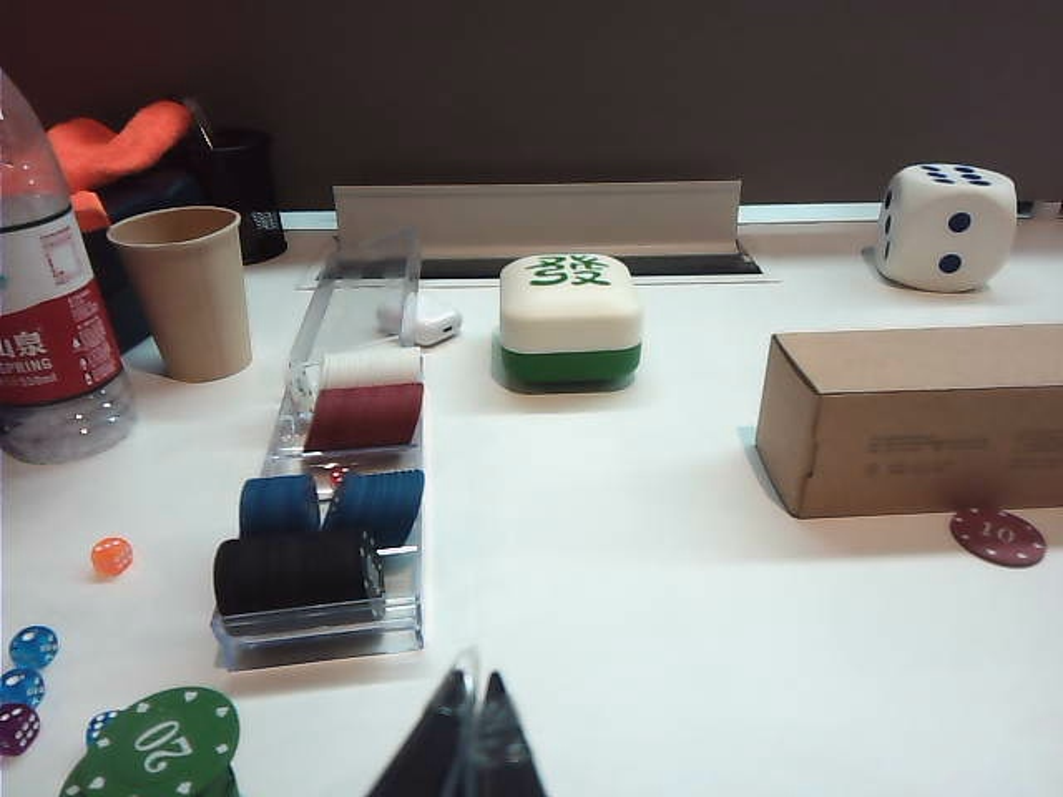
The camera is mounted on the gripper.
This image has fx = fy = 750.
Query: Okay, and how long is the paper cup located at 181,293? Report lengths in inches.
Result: 4.4 inches
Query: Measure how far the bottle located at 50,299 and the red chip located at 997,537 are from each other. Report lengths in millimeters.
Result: 454 millimeters
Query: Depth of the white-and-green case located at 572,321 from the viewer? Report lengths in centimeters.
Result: 43.4 centimeters
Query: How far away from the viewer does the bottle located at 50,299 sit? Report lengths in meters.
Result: 0.364 meters
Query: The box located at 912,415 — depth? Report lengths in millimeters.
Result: 332 millimeters
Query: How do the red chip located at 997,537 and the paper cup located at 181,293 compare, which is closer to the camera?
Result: the red chip
